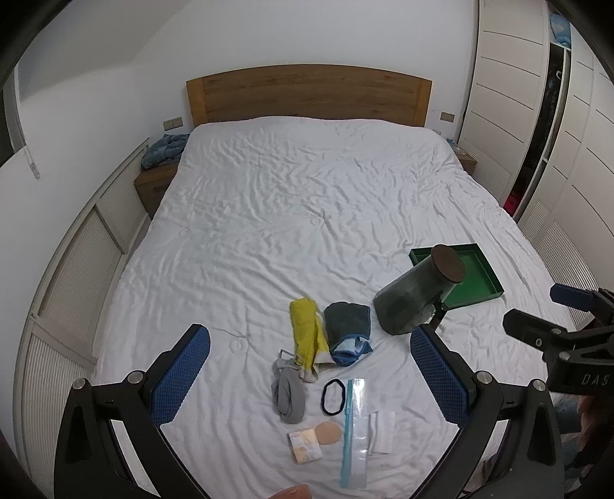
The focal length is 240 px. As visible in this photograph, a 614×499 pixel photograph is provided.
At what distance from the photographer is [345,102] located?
55.04 inches

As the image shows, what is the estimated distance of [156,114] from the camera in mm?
1229

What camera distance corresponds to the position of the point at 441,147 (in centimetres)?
117.0

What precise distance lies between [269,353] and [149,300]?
37.9 centimetres

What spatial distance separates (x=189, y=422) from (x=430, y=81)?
2.292 metres

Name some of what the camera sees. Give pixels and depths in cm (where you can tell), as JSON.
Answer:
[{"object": "beige round puff", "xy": [327, 434], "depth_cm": 37.2}, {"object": "wooden headboard", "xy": [307, 94], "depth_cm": 133.4}, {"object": "bed", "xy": [307, 200], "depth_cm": 85.4}, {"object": "small packet", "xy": [305, 447], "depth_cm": 34.3}, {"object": "clear zip bag", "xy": [354, 430]}, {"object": "black hair tie", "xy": [333, 396]}]

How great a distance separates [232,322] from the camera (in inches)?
20.92

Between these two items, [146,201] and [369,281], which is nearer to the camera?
[369,281]

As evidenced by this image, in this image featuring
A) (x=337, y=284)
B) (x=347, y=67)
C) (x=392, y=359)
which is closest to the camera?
(x=392, y=359)

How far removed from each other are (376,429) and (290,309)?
34.6 cm

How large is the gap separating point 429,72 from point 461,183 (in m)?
1.101

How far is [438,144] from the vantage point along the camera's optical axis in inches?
46.48

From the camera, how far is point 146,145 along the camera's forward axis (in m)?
1.342

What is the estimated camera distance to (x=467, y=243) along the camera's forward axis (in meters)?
0.729

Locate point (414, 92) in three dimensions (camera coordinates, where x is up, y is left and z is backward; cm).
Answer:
(126.4, -82.1, -133.8)

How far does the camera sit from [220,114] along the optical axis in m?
1.340

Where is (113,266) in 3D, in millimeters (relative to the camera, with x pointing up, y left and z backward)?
(-61, 1233, -1111)

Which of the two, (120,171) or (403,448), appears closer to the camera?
(403,448)
